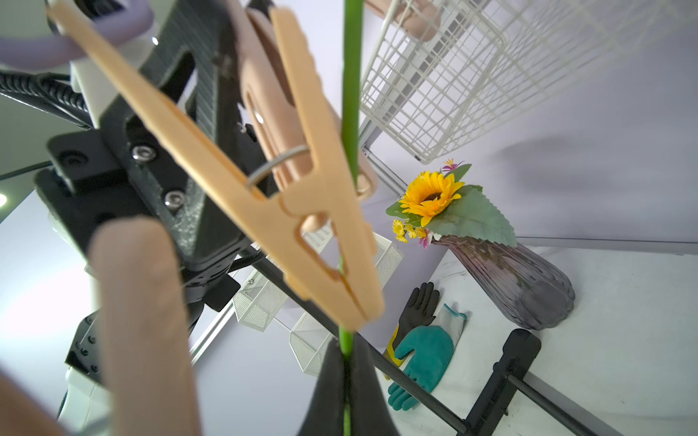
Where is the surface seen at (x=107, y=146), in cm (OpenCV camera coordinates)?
(-9.2, -2.4, 9.5)

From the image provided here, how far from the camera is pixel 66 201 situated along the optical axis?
92 mm

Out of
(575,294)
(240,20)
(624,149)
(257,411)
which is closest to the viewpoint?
(240,20)

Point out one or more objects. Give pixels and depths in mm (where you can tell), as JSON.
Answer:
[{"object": "sunflower vase", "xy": [509, 275], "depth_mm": 350}, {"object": "orange peg", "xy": [260, 217]}]

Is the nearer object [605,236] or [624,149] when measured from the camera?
[624,149]

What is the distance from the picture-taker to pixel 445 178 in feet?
1.000

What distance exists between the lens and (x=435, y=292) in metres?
0.606

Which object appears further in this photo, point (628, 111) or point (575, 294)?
point (575, 294)

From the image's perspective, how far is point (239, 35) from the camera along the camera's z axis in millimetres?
63

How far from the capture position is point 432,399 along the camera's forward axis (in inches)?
12.86

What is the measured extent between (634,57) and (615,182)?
156mm

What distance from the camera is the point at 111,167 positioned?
0.093m

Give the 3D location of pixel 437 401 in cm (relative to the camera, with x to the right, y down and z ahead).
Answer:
(12.4, 23.7, 32.9)

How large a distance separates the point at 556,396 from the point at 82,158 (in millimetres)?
474

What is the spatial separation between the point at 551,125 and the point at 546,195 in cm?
13.4

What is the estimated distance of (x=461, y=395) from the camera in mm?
401

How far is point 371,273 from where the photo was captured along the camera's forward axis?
65mm

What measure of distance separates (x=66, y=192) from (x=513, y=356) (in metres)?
0.473
